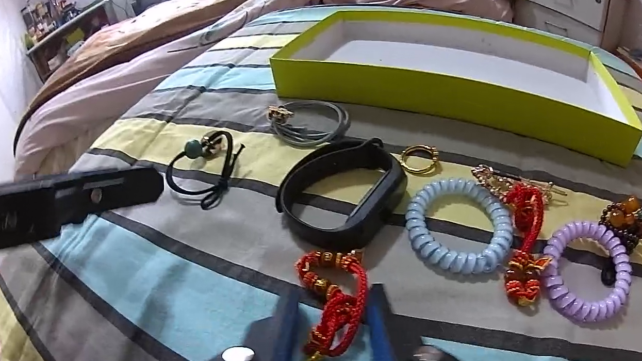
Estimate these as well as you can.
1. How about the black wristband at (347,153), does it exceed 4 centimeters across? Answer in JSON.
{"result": true}
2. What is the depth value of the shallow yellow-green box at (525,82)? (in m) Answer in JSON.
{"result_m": 0.221}
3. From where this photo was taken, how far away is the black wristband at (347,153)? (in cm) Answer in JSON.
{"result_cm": 16.8}
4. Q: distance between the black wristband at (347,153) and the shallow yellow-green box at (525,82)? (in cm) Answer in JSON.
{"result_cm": 19.0}
